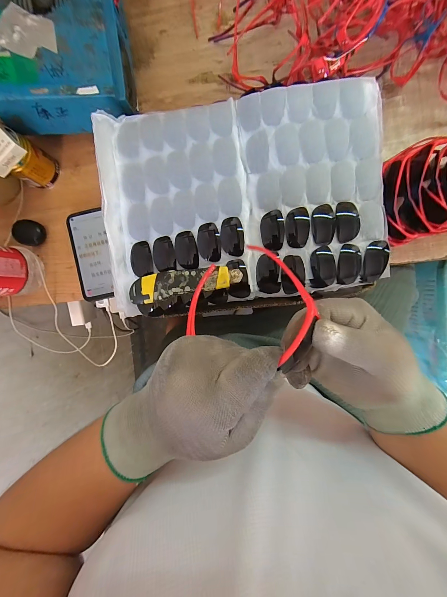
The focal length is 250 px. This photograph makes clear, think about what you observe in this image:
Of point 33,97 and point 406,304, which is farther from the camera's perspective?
point 406,304

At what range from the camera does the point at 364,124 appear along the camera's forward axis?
0.344 metres

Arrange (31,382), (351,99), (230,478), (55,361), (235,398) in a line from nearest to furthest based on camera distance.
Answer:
(235,398) < (230,478) < (351,99) < (31,382) < (55,361)

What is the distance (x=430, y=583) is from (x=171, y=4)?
2.672ft

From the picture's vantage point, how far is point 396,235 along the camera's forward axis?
420 mm

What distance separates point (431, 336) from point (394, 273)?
0.195 meters

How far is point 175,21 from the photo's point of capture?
1.510 ft

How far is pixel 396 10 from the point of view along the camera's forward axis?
15.09 inches

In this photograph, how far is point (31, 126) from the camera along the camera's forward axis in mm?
413

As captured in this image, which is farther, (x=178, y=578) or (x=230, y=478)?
(x=230, y=478)

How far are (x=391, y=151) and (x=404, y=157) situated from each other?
102mm

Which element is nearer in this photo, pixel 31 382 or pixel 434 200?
pixel 434 200

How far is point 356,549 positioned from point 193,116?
0.499 metres

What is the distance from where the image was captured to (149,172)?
1.223ft

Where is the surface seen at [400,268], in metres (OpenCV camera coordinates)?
(0.321, -0.054, 0.457)

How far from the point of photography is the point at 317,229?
0.382 m

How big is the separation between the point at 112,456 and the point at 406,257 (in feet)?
1.712

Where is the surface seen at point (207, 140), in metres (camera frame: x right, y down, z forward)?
(-0.024, -0.228, 0.364)

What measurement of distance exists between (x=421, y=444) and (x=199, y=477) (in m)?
0.200

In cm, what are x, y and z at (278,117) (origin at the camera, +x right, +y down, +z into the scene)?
(7.5, -24.8, 34.8)

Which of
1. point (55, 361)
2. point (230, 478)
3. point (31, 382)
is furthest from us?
point (55, 361)

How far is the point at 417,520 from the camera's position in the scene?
199 millimetres

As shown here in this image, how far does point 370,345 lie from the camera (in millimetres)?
178
